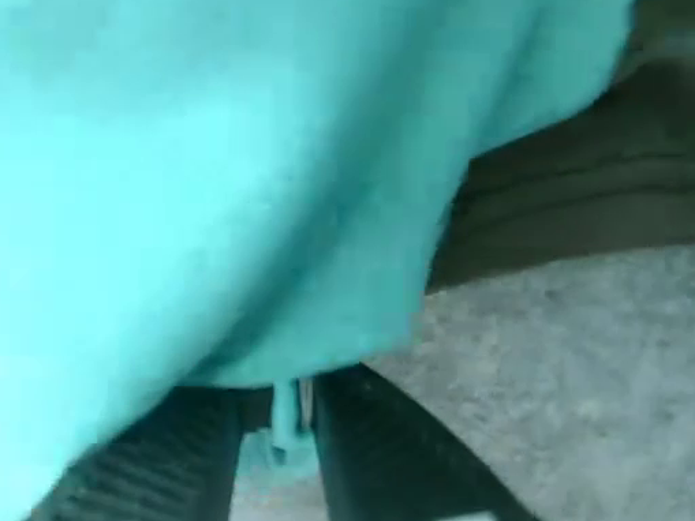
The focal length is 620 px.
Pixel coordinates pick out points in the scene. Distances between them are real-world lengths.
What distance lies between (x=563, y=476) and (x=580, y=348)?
0.039m

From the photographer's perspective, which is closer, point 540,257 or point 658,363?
point 540,257

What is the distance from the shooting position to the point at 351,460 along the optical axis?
0.313ft

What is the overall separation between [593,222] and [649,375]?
0.051 metres

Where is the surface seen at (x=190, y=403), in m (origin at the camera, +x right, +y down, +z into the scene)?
(-0.027, 0.025, 0.107)

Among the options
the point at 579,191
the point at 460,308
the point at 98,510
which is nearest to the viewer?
the point at 98,510

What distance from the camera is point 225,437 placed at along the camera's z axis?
0.102 m

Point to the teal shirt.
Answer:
[150,152]

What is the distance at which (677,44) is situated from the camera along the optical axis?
0.100 metres

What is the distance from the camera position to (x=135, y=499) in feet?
0.279

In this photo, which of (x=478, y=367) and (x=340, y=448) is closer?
(x=340, y=448)

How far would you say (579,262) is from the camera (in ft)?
0.435

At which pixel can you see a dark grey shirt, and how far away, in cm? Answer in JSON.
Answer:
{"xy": [604, 180], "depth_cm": 11.5}

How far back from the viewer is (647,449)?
15.9 cm

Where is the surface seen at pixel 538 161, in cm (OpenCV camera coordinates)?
(3.5, -1.8, 11.5)

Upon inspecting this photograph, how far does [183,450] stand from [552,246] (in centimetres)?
7.7

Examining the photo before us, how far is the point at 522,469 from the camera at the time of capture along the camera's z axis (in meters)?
0.159

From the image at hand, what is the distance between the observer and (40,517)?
0.080 metres

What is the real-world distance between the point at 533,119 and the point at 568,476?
4.00 inches
